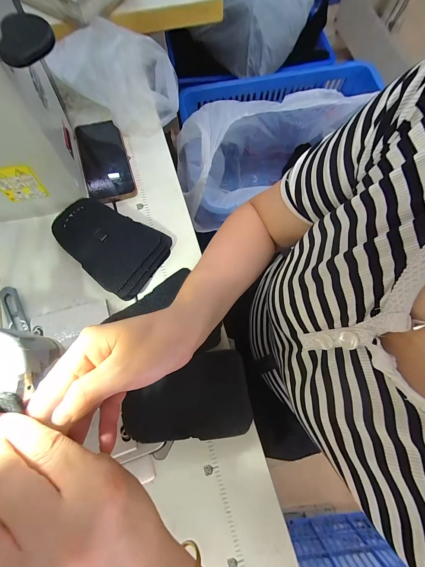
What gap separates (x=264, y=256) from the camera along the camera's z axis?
30.8cm

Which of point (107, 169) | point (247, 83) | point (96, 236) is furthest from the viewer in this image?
point (247, 83)

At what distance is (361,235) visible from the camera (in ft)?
0.601

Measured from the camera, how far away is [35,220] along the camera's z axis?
379mm

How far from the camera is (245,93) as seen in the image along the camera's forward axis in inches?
28.33

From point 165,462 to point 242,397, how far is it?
0.423ft

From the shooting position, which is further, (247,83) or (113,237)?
(247,83)

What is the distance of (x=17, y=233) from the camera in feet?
1.206

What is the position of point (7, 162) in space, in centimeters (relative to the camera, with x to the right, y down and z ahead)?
(-23.9, -14.2, 28.5)

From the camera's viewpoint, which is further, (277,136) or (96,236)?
(277,136)

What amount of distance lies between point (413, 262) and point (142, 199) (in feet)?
1.234

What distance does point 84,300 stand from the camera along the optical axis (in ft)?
1.157

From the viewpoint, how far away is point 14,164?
28.9cm

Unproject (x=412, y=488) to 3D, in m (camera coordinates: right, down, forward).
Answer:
(0.133, 0.136, 0.161)

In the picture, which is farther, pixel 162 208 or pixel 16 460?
pixel 162 208

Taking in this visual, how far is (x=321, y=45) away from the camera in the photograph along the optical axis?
905mm

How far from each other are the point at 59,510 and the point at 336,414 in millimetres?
195

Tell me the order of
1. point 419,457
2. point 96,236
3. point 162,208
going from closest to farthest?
1. point 419,457
2. point 96,236
3. point 162,208

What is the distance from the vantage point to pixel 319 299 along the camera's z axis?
212 millimetres

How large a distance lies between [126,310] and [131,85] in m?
0.380

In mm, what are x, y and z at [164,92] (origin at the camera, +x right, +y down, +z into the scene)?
(-87, -346, 442)

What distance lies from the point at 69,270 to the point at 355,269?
372mm

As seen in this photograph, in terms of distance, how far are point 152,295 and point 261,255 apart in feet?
0.530
